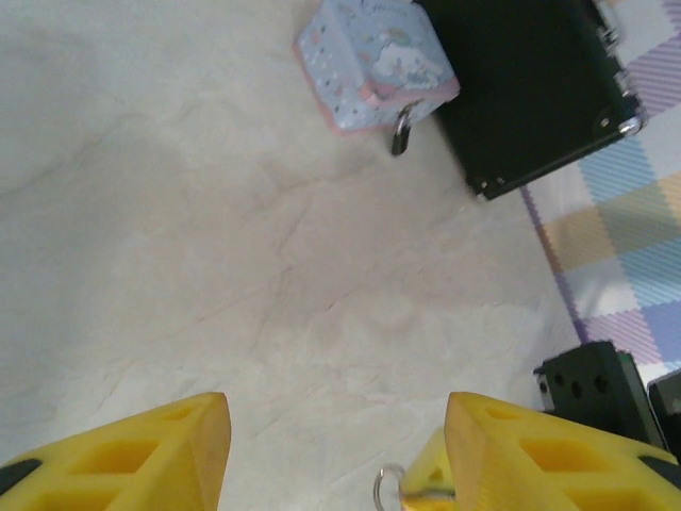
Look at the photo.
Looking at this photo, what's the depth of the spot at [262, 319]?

35.8cm

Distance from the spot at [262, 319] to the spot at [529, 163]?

39.0cm

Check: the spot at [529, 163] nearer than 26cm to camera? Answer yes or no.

No

